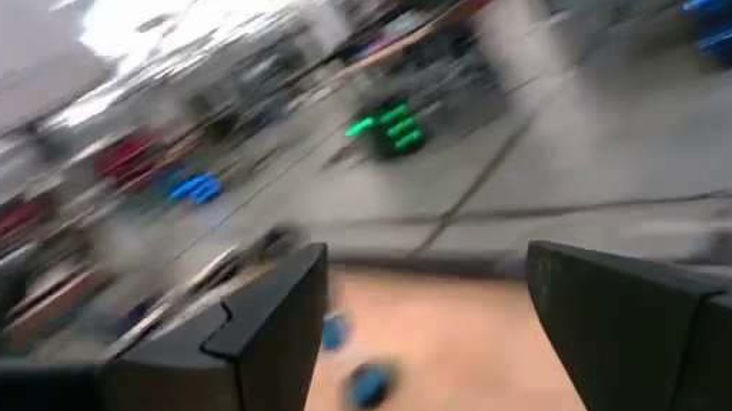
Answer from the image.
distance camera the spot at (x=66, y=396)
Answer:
1.4 in
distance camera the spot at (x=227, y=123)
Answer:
177.2 in
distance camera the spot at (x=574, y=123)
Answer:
103.7 in
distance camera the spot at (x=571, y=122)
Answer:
105.0 in
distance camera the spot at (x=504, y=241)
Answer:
79.5 in
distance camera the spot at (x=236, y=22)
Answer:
167.5 in
